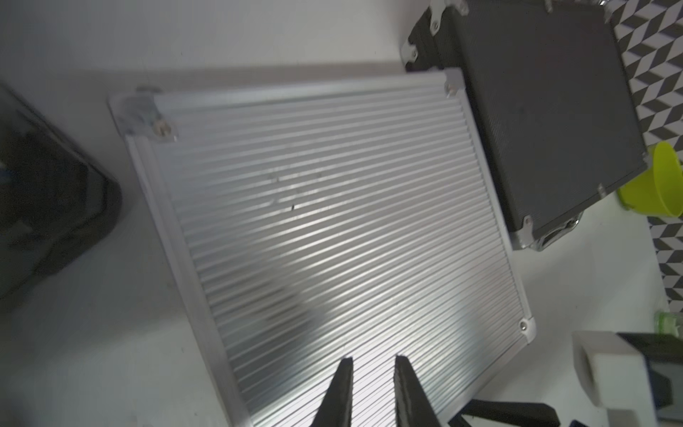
Prompt: Where along the depth axis is the spot at pixel (x=118, y=84), counting from the camera, in centimeters?
Response: Close to 14.6 cm.

Prompt: What distance separates the spot at pixel (x=578, y=36) from the camera, in centimeters?
Response: About 25.9 cm.

Prompt: Of the spot at pixel (x=561, y=163) and the spot at pixel (x=217, y=38), which one is farther from the camera?
Response: That would be the spot at pixel (x=561, y=163).

Prompt: camera distance: the spot at pixel (x=219, y=252) less than the spot at pixel (x=416, y=366)? Write 1 for yes and 0 for no.
Response: 1

Prompt: Find the distance between the spot at pixel (x=527, y=21) and the camera. (in centimeters)
Response: Estimated at 22.2 cm.

